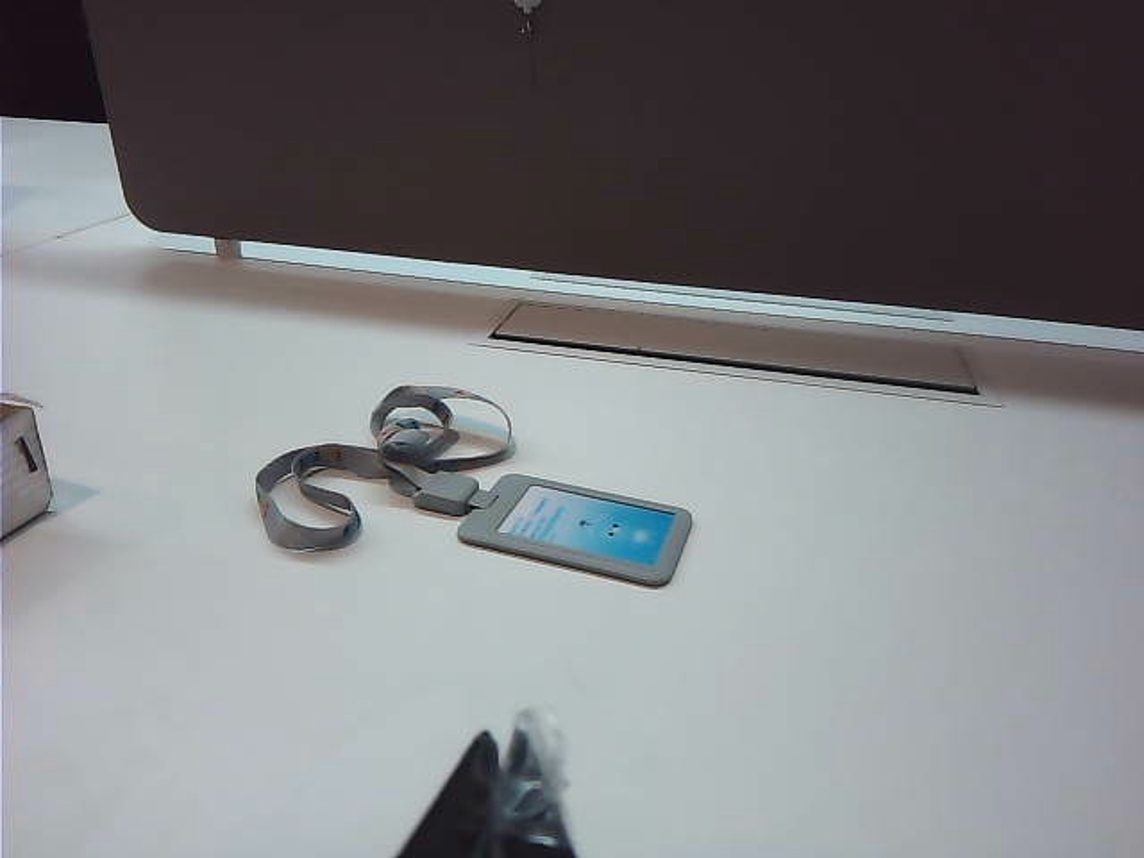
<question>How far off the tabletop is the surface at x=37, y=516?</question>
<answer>about 0.000 m</answer>
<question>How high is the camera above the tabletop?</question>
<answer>about 0.238 m</answer>
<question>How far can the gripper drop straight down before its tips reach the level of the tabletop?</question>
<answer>about 0.161 m</answer>
